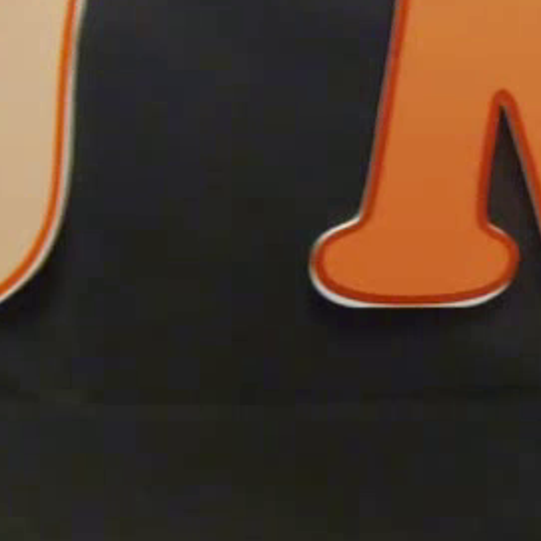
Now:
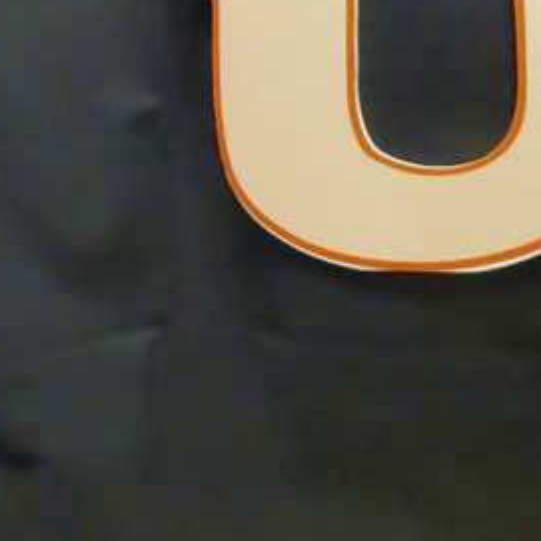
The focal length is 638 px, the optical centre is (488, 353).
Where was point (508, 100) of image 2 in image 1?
out of view
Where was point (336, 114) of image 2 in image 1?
out of view
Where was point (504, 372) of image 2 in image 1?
out of view
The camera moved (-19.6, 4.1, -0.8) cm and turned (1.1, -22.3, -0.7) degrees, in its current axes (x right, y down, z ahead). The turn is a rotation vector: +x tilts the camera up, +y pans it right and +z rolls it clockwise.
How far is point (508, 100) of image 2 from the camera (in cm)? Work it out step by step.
Same point in image 1: out of view, so can't triangulate
Estimated depth ≈ 37.0 cm
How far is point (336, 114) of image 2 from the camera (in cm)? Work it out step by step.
Same point in image 1: out of view, so can't triangulate
Estimated depth ≈ 38.0 cm
